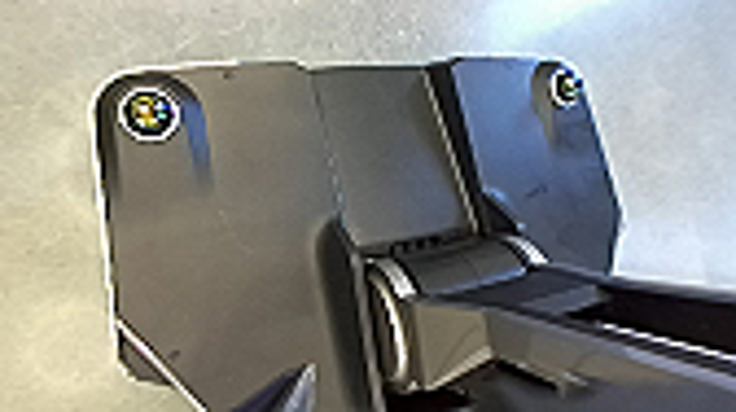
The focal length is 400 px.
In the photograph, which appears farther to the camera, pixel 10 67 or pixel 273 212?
pixel 10 67

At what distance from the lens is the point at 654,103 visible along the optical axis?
42.77 inches

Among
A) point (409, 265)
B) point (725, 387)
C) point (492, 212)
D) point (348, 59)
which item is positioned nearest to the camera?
point (725, 387)

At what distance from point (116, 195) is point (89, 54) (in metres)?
0.41

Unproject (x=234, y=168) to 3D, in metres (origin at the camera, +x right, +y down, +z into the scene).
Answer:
(-0.141, -0.040, 0.419)

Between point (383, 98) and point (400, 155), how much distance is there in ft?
0.28

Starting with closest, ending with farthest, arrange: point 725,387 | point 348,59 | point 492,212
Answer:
1. point 725,387
2. point 492,212
3. point 348,59

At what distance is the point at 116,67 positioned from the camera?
664 millimetres

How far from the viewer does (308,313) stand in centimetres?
40.8

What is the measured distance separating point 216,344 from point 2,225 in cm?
47.9

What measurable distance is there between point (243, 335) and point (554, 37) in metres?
1.00

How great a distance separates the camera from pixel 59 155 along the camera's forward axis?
63.0 cm

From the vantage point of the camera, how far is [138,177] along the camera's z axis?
0.39 m

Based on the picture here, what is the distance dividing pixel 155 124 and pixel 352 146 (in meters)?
0.22

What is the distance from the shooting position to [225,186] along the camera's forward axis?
41.4 cm

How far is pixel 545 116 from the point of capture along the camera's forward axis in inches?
22.42

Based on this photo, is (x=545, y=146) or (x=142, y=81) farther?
(x=545, y=146)

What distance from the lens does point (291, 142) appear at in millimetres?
441

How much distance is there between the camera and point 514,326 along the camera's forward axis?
281 mm

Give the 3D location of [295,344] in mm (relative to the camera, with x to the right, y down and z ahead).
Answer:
(-73, 139, 401)

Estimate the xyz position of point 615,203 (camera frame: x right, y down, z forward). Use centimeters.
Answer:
(36.6, -0.4, 58.7)

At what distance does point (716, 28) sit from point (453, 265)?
1.39 metres

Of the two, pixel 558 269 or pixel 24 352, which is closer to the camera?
pixel 558 269
